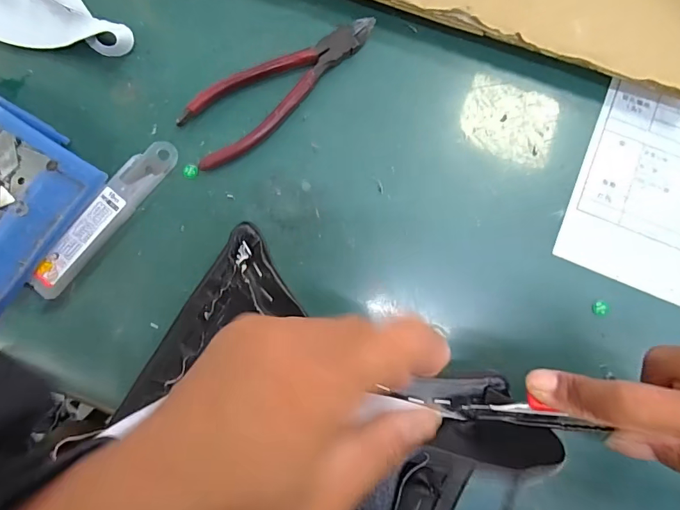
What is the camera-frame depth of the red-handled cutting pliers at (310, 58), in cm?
29.4
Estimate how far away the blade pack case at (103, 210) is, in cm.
28.3
